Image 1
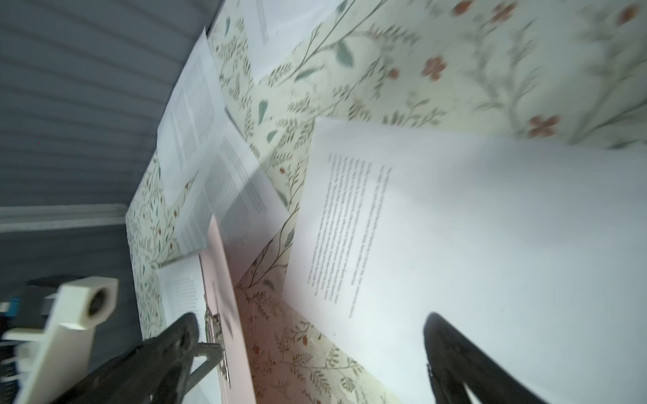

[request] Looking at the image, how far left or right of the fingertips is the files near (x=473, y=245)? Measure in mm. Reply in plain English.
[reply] With respect to the gripper tips, the lateral displacement of the files near (x=473, y=245) is 116 mm right.
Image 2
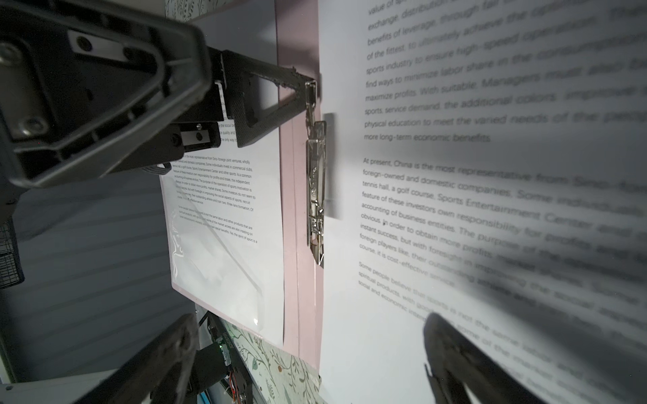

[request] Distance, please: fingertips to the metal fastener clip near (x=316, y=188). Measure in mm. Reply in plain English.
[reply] The metal fastener clip near (x=316, y=188) sits 91 mm from the gripper's fingertips.
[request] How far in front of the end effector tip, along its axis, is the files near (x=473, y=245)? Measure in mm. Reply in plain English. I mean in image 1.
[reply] Along the gripper's pointing direction, the files near (x=473, y=245) lies ahead of the fingertips by 66 mm.
